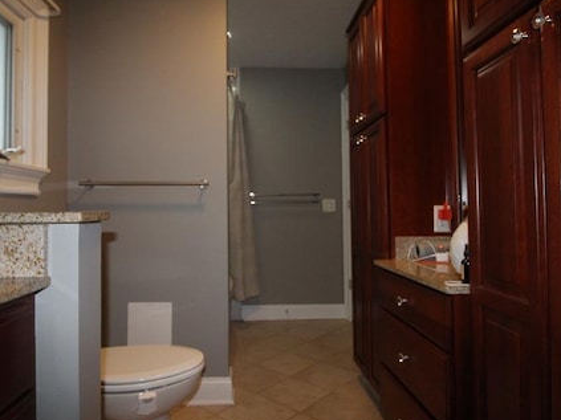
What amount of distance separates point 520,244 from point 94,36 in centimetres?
219

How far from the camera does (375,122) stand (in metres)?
1.77

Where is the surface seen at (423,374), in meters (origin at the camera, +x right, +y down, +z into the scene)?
(0.49, 0.56, 1.22)

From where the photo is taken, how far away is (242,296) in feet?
9.92

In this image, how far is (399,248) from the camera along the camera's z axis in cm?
167

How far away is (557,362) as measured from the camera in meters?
0.75

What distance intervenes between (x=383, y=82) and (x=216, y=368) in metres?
1.71

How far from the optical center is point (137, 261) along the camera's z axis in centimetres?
192

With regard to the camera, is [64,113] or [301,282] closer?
[64,113]

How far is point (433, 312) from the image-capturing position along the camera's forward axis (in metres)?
1.18

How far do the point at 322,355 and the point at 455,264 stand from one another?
1.59m

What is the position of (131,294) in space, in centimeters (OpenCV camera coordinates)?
(-82, 47, 190)

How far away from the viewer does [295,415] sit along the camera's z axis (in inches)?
69.7

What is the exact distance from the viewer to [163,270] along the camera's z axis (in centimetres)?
193

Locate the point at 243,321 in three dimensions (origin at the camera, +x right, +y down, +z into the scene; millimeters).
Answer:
(-365, 1077, 3368)

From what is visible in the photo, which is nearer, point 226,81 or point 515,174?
point 515,174

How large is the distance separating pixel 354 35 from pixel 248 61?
1.48m

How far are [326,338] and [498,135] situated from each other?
2.33m

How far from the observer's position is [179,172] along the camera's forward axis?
6.40 ft

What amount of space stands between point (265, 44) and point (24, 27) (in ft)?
5.91

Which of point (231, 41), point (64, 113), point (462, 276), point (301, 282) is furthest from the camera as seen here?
point (301, 282)

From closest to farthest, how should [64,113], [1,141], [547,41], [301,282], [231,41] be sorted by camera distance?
[547,41]
[1,141]
[64,113]
[231,41]
[301,282]

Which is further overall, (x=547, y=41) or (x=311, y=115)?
(x=311, y=115)
